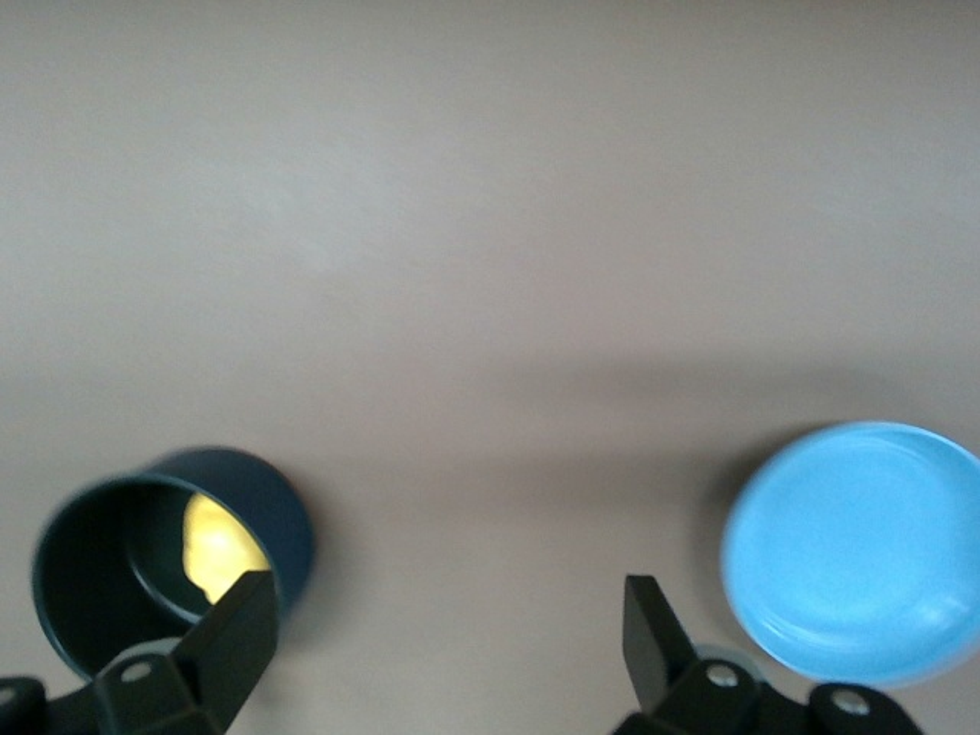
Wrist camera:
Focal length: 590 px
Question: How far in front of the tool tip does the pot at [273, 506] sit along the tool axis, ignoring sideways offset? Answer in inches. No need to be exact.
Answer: approx. 10 in

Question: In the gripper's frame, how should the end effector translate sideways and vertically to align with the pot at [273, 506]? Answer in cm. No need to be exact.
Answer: left: 14 cm / down: 7 cm

